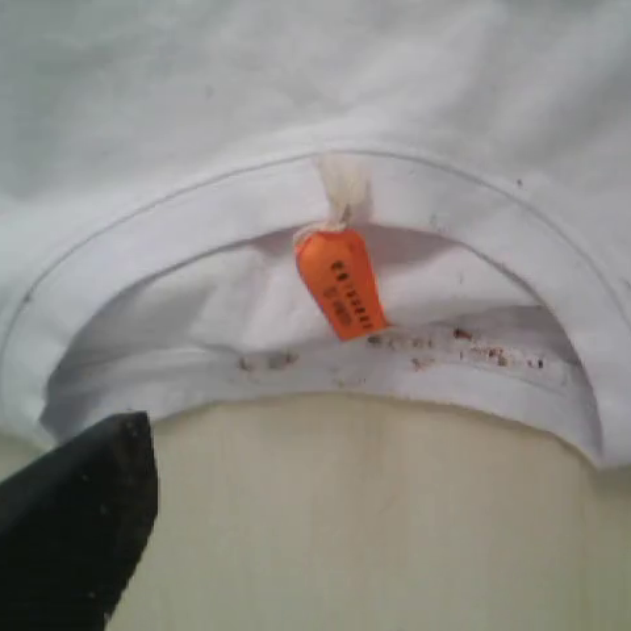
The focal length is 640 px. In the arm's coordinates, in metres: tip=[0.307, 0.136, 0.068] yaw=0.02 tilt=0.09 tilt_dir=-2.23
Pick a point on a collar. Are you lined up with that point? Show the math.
Collar: at (383, 197)
Going straight down, the gripper lands at: (426, 270)
Gap right in the image ≈ -0.014 m
Gap up in the image ≈ 0.022 m
Image right, in the arm's axes = (cos(yaw), sin(yaw)) = (cos(0.02), sin(0.02)) = (1.000, 0.020)
Image up, in the arm's axes = (-sin(yaw), cos(yaw)) = (-0.020, 1.000)
Move = gap right · image right + gap up · image up = -0.014 · (1.000, 0.020) + 0.022 · (-0.020, 1.000) = (-0.014, 0.022) m
Goal = tip + move = (0.307, 0.136) + (-0.014, 0.022) = (0.293, 0.158) m
Distance to move = √((-0.014)² + 0.022²) = 0.026 m
Lined up (within 0.02 m)? 0.026 ≥ 0.02, so no
